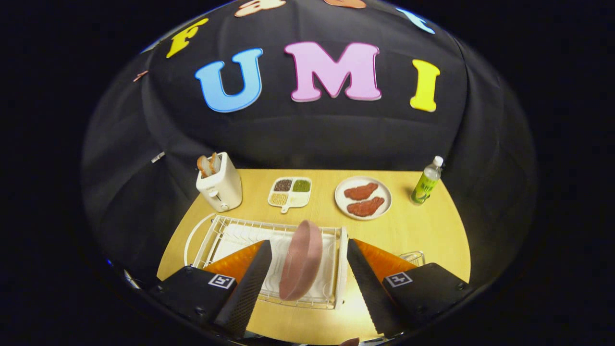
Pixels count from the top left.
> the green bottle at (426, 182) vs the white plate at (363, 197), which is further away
white plate
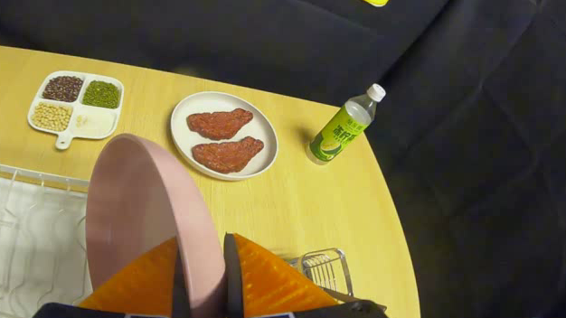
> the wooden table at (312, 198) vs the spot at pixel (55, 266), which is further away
wooden table at (312, 198)
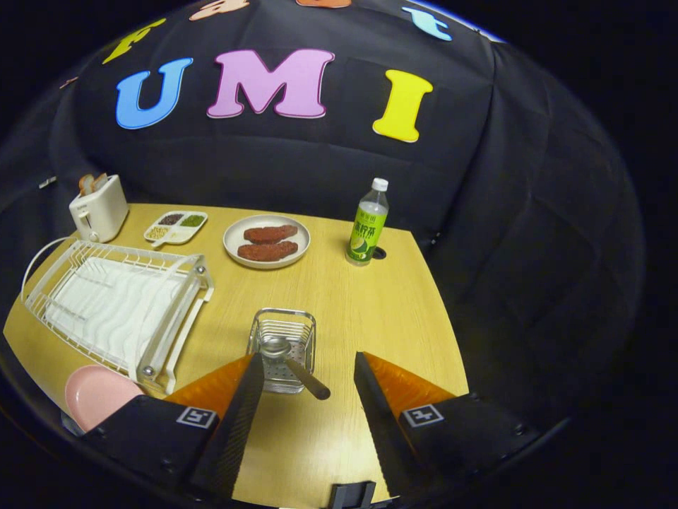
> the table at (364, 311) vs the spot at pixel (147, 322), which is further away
table at (364, 311)
